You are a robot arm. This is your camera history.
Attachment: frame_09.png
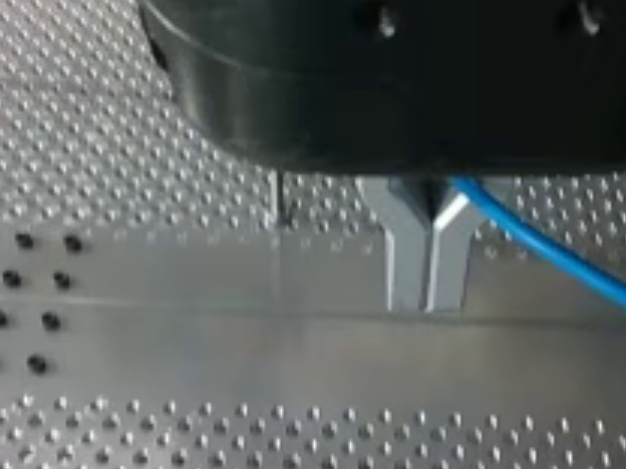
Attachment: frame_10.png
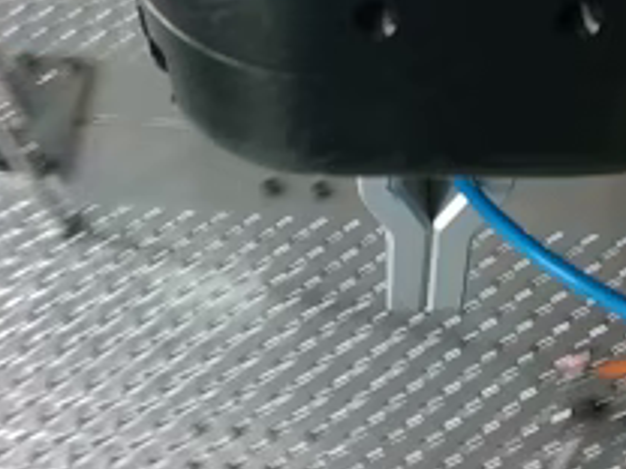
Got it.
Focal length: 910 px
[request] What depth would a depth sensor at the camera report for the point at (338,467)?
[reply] approx. 46.8 cm
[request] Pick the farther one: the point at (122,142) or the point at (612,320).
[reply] the point at (122,142)
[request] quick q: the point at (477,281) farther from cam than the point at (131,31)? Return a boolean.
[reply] false
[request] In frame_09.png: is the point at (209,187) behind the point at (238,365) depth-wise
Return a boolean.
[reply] true
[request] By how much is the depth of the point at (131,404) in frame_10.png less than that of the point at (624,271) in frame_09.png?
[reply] 8.4 cm
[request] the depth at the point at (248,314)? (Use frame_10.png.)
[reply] approx. 51.7 cm
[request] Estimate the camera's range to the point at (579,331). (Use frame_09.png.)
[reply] approx. 54.8 cm
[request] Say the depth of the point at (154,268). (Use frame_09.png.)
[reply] approx. 57.7 cm
